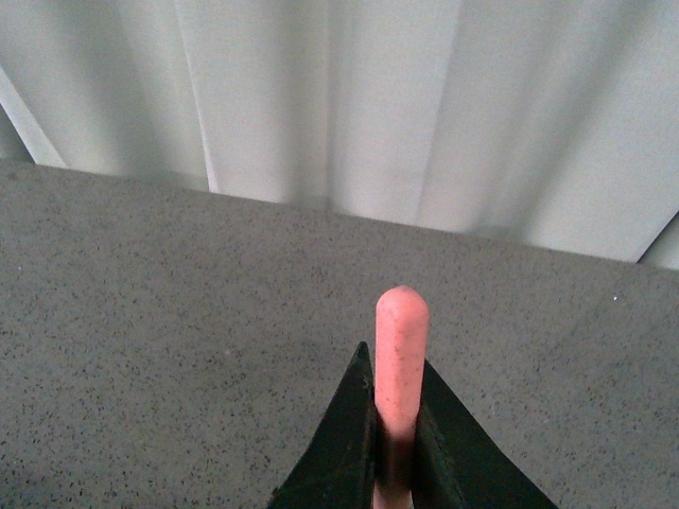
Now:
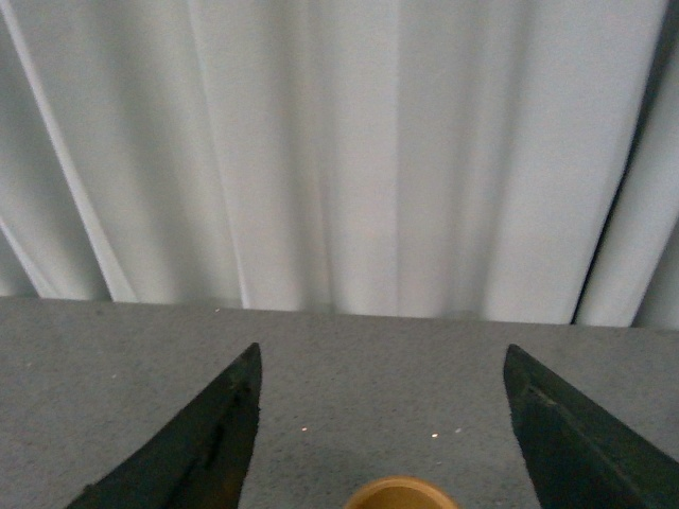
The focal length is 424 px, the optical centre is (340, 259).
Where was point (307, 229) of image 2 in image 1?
[303, 85]
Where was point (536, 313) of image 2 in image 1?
[600, 243]
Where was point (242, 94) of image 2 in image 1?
out of view
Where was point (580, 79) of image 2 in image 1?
out of view
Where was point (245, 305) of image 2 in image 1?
[212, 188]
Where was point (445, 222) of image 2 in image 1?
[513, 96]
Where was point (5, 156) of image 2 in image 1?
out of view
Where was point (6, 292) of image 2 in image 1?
out of view
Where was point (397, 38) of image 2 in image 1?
out of view
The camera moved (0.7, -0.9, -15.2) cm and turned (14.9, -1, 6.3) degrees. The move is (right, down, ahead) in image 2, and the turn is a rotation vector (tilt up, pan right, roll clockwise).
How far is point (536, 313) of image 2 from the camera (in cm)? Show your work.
In image 1: (600, 243)
Lens distortion: small
Corrected for the turn = (600, 243) rotated by (-14.9, 1, -6.3) degrees = (617, 325)
Shift in x = 617 - 536 = 81 px
Pixels from centre = 617 - 340 = 277 px
Depth = (focal length × move right - pixels from centre × move ahead) / shift = (424 × 0.7 - 277 × (-15.2)) / 81 = (296.8 - (-4210.4)) / 81 = 4507.2 / 81 = 55.6 cm
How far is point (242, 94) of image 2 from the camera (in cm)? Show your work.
In image 1: out of view, so can't triangulate
Depth ≈ 42.4 cm
